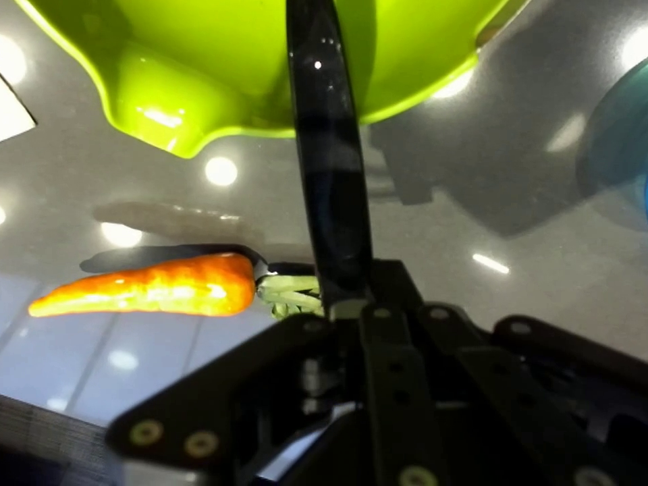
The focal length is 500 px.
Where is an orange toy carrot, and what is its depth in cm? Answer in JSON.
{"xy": [203, 285], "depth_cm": 30.4}
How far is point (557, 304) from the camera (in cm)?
33.8
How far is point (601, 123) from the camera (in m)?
0.255
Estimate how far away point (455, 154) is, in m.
0.273
